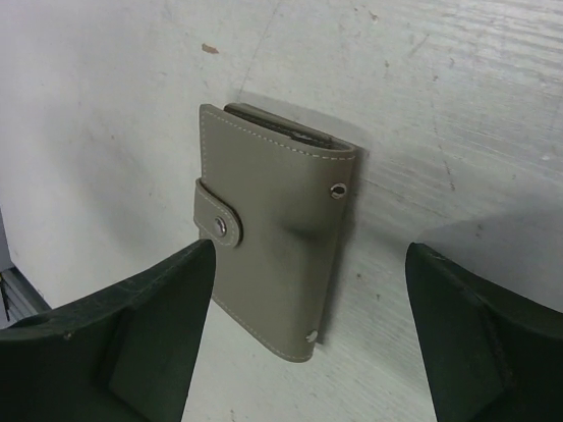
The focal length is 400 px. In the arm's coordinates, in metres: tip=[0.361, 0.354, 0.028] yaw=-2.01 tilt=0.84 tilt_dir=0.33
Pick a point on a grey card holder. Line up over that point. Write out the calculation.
Grey card holder: pixel (274, 183)
Where the gripper would land: (334, 236)
Error right in the picture ≈ -0.024 m
Error up in the picture ≈ 0.020 m
Picture right, in the arm's axes = (cos(yaw), sin(yaw)) = (cos(-2.01), sin(-2.01)) = (-0.425, -0.905)
Picture up, in the arm's axes = (-sin(yaw), cos(yaw)) = (0.905, -0.425)
Move = error right × picture right + error up × picture up = -0.024 × (-0.425, -0.905) + 0.020 × (0.905, -0.425) = (0.028, 0.013) m
New position = tip + move = (0.361, 0.354) + (0.028, 0.013) = (0.389, 0.367) m
Distance to move = √(0.028² + 0.013²) = 0.031 m
Lined up already (within 0.02 m)? 0.031 ≥ 0.02, so no
